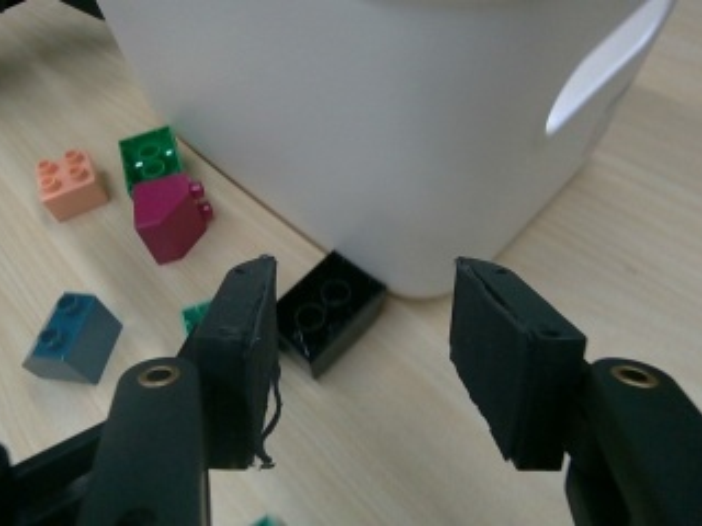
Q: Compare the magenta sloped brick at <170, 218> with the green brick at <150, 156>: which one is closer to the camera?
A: Looks like the magenta sloped brick.
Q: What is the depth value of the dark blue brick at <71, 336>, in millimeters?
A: Roughly 201 mm from the viewpoint.
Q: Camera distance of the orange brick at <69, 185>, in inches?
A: Looks like 10.6 in.
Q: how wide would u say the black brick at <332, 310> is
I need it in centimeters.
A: roughly 4.6 cm
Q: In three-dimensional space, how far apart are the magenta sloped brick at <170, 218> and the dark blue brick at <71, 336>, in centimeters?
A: The distance is about 7.0 cm.
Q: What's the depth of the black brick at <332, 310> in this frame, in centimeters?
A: Estimated at 20.6 cm.
